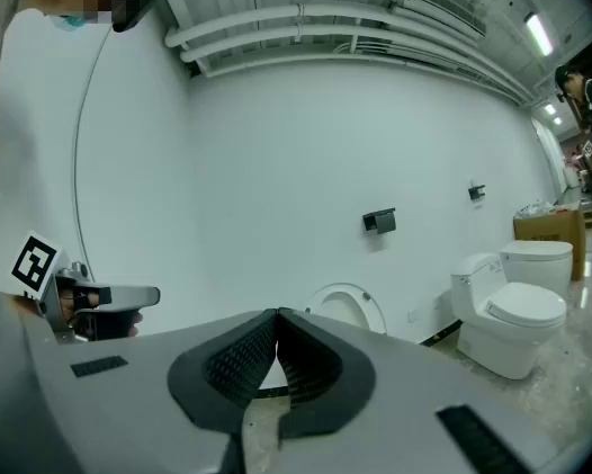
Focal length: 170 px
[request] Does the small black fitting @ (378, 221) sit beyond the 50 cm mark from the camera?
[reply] yes
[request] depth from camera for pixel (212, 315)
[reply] approx. 73.3 cm
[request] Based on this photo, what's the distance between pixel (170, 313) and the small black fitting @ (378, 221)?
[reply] approx. 108.7 cm
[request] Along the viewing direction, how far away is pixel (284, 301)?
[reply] approx. 78.2 cm
